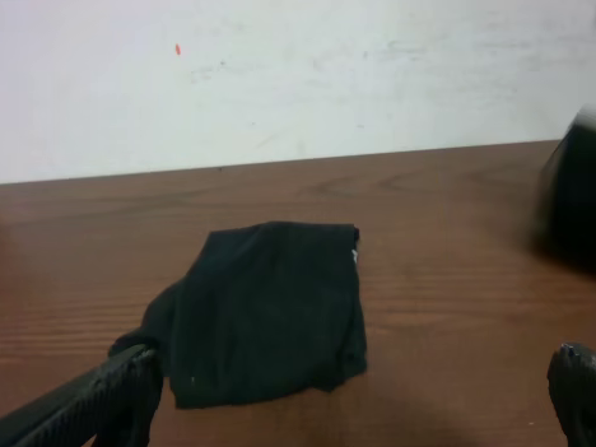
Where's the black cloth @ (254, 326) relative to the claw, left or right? Left.
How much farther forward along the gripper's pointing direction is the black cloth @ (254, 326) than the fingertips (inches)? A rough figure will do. Approximately 6 inches.
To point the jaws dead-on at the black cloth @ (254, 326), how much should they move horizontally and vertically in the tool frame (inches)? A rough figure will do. 3 inches left, then 5 inches down.
